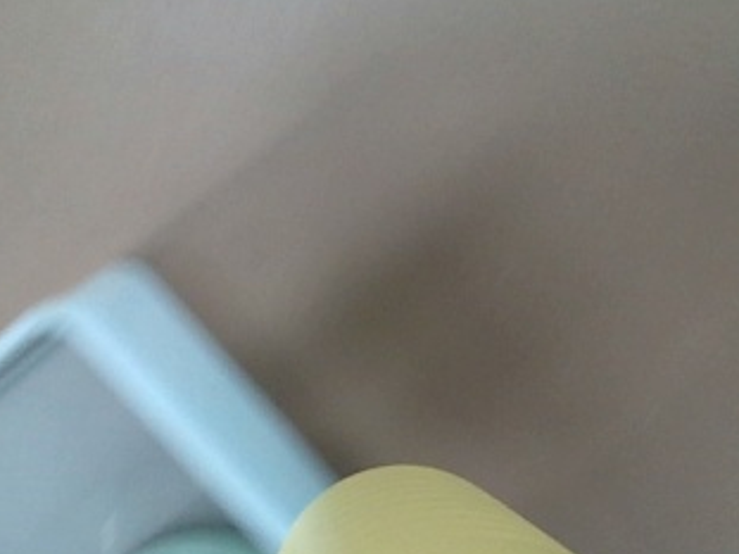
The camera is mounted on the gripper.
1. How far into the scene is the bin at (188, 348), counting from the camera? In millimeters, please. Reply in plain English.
365mm from the camera.
